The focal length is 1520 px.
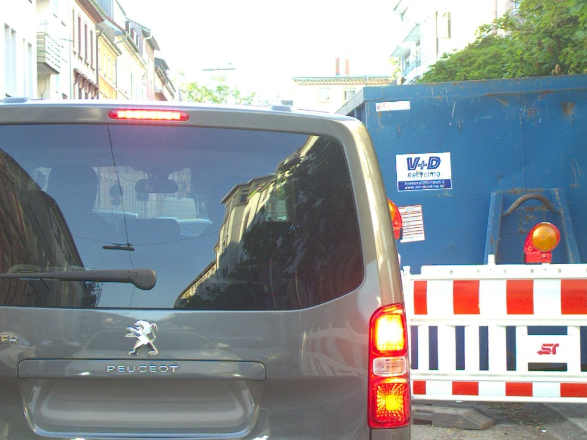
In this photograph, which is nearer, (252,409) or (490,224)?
(252,409)

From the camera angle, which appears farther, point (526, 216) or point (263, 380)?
point (526, 216)

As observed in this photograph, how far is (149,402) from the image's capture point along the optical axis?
15.7 ft

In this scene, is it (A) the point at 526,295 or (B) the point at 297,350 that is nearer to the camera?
(B) the point at 297,350

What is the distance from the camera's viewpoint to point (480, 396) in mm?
10903

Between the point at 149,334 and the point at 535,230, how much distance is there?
26.0 feet

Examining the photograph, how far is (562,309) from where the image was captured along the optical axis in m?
10.7

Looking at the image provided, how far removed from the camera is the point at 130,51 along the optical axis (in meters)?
79.3

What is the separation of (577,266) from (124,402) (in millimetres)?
8115

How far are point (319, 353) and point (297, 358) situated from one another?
71 millimetres

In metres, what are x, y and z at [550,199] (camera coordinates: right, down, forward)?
(1.95, -0.16, 11.50)

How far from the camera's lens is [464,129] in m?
12.3

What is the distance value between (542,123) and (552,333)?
1717mm

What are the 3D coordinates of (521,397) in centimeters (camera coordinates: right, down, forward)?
(163, 126, 1079)

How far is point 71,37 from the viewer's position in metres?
56.6

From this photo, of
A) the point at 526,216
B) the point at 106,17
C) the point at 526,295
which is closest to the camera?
the point at 526,295

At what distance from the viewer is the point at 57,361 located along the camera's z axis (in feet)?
15.7

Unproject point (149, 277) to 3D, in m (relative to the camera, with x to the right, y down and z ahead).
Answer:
(-0.46, 0.18, 4.85)

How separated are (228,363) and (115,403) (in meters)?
0.38

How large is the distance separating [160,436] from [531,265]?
25.9 feet

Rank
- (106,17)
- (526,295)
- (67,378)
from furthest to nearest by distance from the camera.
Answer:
(106,17), (526,295), (67,378)

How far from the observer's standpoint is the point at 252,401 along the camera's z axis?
4.87 meters

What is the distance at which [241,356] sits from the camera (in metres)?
4.84
